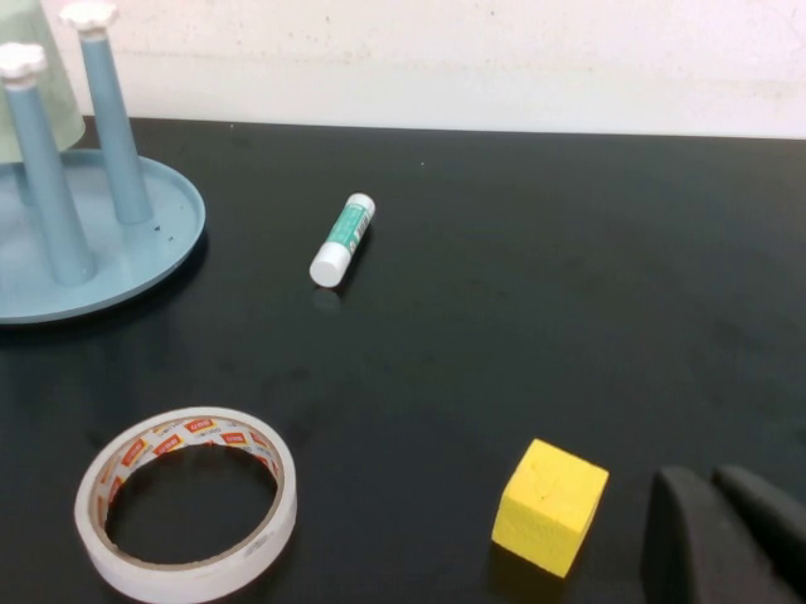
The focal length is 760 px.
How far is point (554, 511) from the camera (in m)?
0.315
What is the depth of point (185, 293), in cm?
46.8
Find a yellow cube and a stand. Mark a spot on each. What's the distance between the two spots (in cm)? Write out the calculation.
Yellow cube: at (549, 506), depth ≈ 31.6 cm
Stand: at (171, 233), depth ≈ 50.5 cm
Gap across the image ≈ 24.9 cm
Depth gap = 50.5 - 31.6 = 18.9 cm
Total distance = √(gap across the image² + depth gap²) = √(24.9² + 18.9²) = 31.3 cm
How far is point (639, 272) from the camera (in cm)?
50.3
